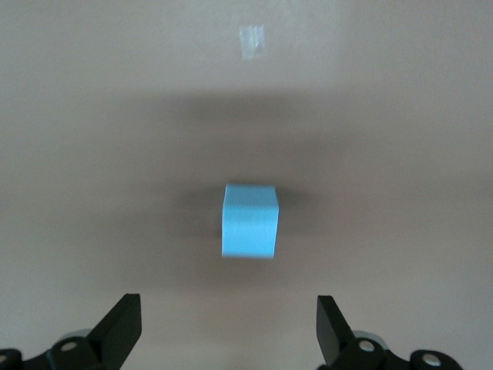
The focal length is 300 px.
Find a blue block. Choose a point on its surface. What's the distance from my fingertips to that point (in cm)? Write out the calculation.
Where the fingertips would meet: pixel (230, 301), depth ≈ 16.4 cm
Blue block: pixel (250, 207), depth ≈ 31.9 cm
Forward = object depth - fingertip depth = 31.9 - 16.4 = 15.5 cm
Right of the fingertips ≈ 1.2 cm
Down from the fingertips ≈ -4.2 cm
Straight-line distance = √(forward² + right² + down²) = √(15.5² + 1.2² + (-4.2)²) = 16.1 cm
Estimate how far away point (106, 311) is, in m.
0.45
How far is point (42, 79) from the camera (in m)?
0.31
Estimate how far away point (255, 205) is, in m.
0.32
